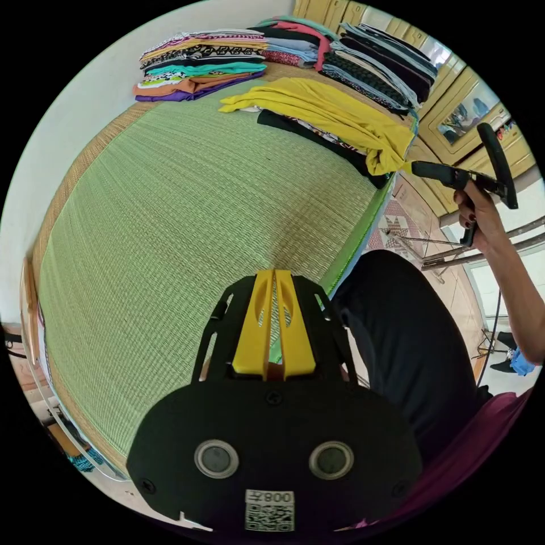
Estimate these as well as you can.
the spot at column 296, row 134 depth estimate	29.7 cm
the spot at column 296, row 134–the spot at column 301, row 158 distance	11.0 cm
the spot at column 204, row 140 camera range	28.7 cm
farther one between the spot at column 293, row 204 and the spot at column 301, row 158	the spot at column 301, row 158
the spot at column 401, row 202 depth	118.1 cm
the spot at column 325, row 169 z-depth	26.8 cm
lens-to-spot at column 280, row 184 distance	25.6 cm
